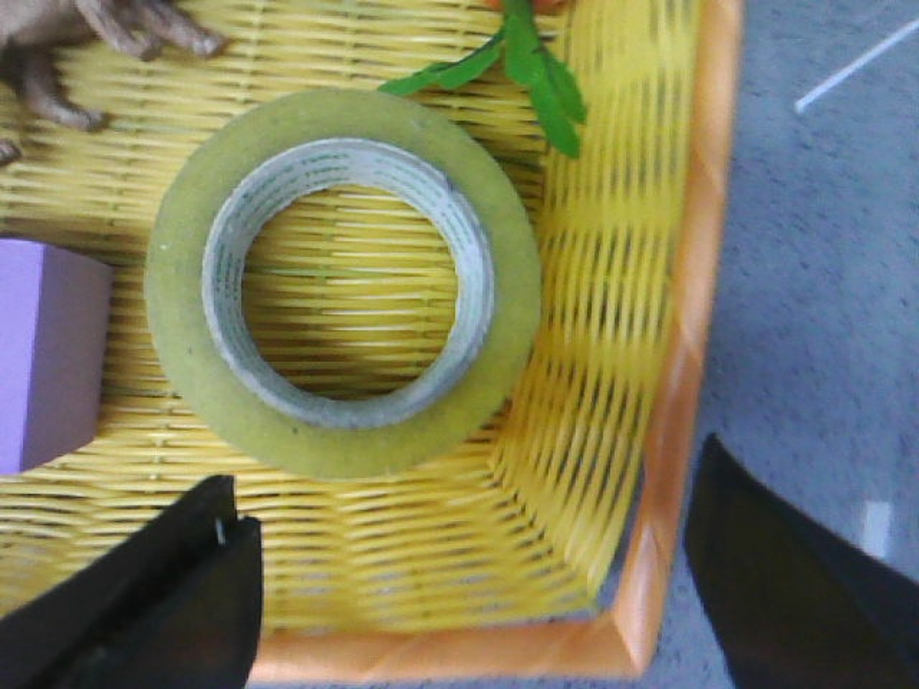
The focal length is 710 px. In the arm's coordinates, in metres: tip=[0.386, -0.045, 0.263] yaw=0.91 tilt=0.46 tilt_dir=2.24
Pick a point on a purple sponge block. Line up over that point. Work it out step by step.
Purple sponge block: pixel (55, 290)
Spot straight below the gripper: (433, 465)
Offset right in the image ~ -0.103 m
Offset up in the image ~ 0.052 m
Image right, in the arm's axes = (cos(yaw), sin(yaw)) = (cos(0.91), sin(0.91)) = (0.614, 0.790)
Image up, in the arm's axes = (-sin(yaw), cos(yaw)) = (-0.790, 0.614)
Move = offset right * image right + offset up * image up = -0.103 * (0.614, 0.790) + 0.052 * (-0.790, 0.614) = (-0.104, -0.049) m
New position = tip + move = (0.386, -0.045) + (-0.104, -0.049) = (0.282, -0.094) m
Distance to move = sqrt((-0.104)**2 + (-0.049)**2) = 0.115 m
Lined up to begin with (within 0.02 m)? 0.115 >= 0.02, so no
